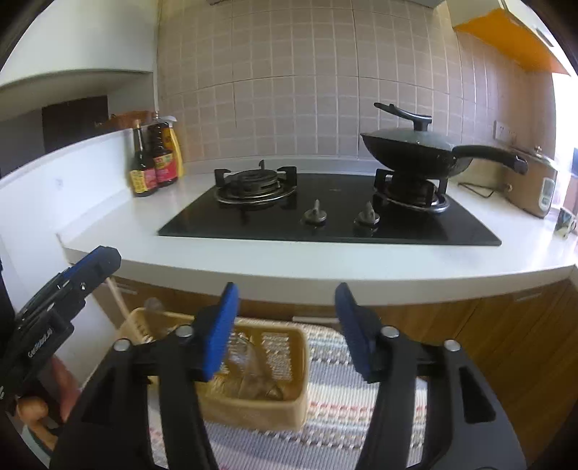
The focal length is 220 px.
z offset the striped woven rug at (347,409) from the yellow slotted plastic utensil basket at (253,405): 9 cm
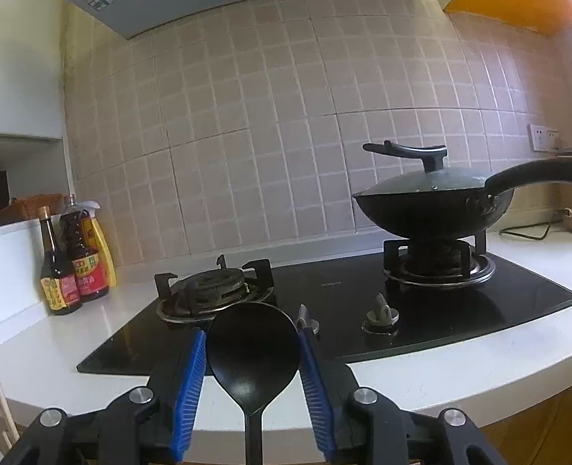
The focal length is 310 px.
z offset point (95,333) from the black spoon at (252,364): 34 cm
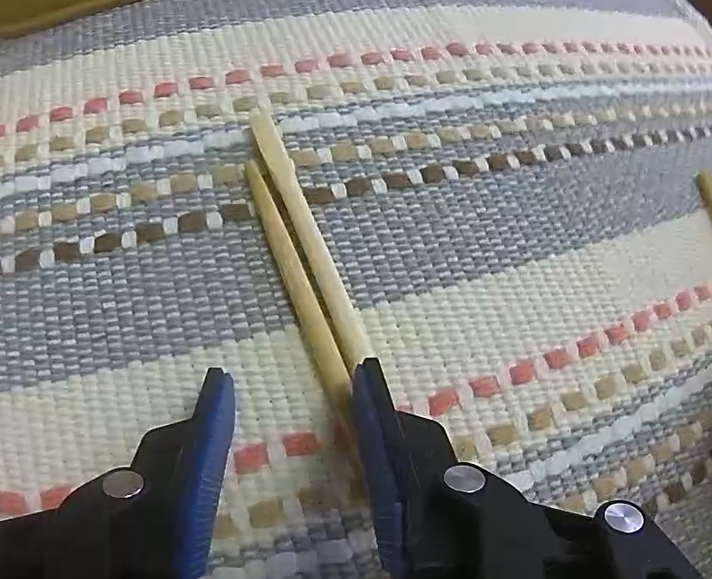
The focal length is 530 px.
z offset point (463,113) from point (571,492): 5 cm
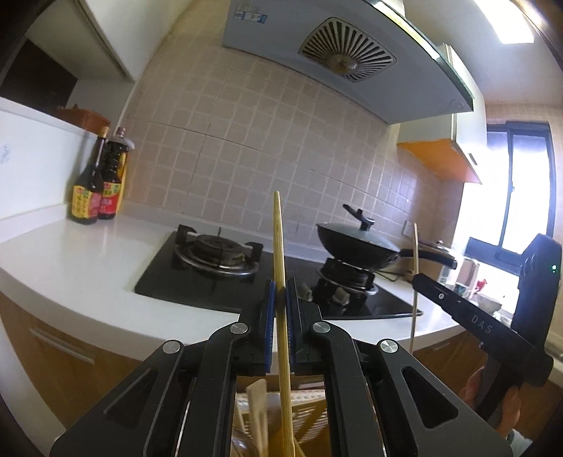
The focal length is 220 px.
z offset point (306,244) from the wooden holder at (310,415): 77 cm
